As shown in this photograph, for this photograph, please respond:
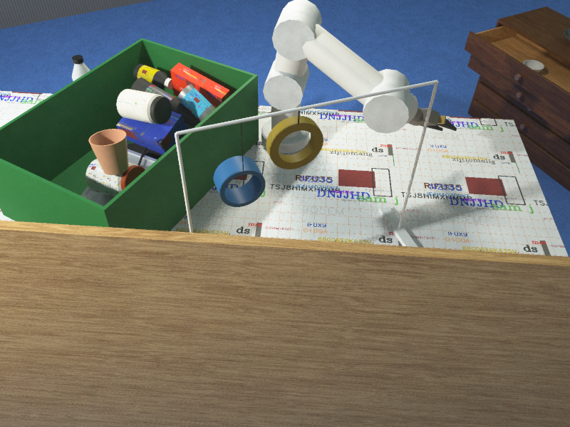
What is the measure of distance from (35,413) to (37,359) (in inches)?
12.43

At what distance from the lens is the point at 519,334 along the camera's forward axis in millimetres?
983

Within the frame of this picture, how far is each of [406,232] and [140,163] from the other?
0.722 metres

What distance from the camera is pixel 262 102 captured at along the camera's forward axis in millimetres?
2893

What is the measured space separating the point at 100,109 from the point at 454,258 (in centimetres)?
110.5

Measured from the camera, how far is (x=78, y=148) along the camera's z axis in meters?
1.489

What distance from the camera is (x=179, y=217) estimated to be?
134.3 centimetres

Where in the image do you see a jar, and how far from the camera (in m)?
(144, 107), 1.321 m

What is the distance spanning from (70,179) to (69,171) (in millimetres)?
34

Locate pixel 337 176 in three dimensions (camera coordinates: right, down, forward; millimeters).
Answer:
(147, -103, 1486)

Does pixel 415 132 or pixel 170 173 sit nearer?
pixel 170 173

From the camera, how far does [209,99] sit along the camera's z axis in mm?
1478

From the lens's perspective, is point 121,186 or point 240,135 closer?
point 121,186

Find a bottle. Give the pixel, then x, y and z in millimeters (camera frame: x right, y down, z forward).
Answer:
(152,76), at (-377, -391, 1512)

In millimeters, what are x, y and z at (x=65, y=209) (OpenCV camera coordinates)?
(-476, -9, 1152)

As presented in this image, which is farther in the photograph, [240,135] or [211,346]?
[240,135]

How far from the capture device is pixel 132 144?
1.532 meters

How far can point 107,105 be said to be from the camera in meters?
1.533

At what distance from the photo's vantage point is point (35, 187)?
115.6 centimetres
